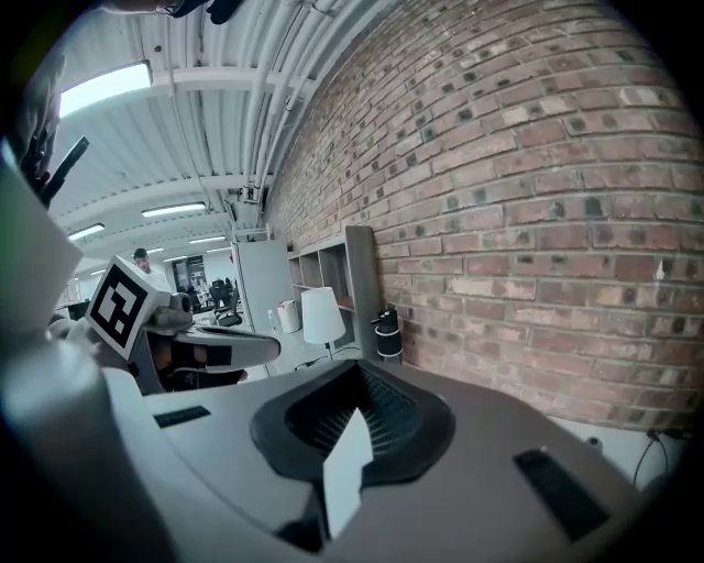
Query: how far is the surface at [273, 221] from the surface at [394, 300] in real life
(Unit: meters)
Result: roughly 2.553 meters
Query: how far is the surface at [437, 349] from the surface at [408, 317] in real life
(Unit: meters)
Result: roughly 0.152 meters
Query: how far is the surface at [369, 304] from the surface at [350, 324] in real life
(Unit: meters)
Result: roughly 0.293 meters
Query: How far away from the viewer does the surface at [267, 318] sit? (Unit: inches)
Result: roughly 59.7 inches
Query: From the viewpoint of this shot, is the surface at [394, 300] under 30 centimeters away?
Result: no
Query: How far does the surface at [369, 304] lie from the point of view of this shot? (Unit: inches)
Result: roughly 26.2 inches
